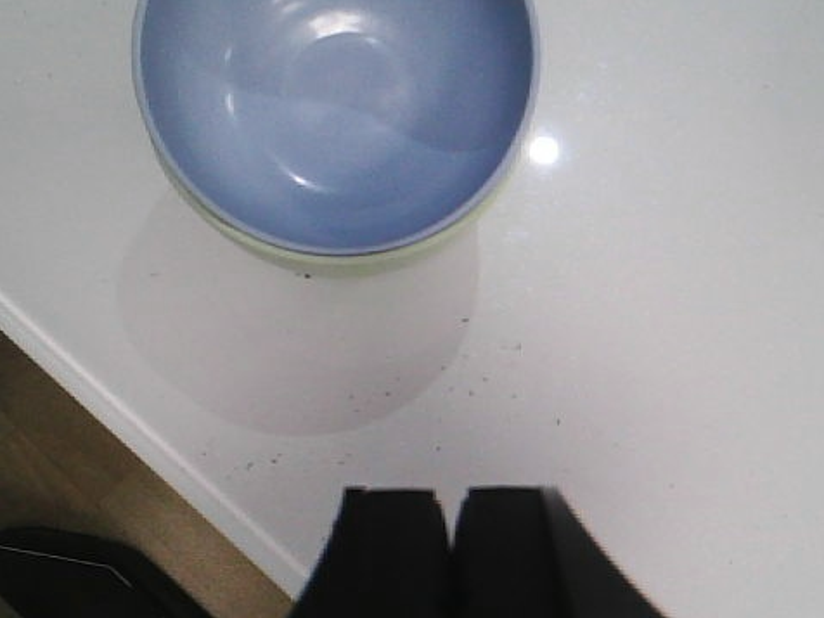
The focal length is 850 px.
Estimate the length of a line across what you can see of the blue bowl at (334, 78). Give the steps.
Physical span ~ 13.0 cm
Opposite edges: (137, 91), (532, 91)
Span in pixels = 532 - 137 = 395 px
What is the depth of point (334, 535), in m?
0.101
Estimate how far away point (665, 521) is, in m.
0.314
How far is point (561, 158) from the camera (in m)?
0.364
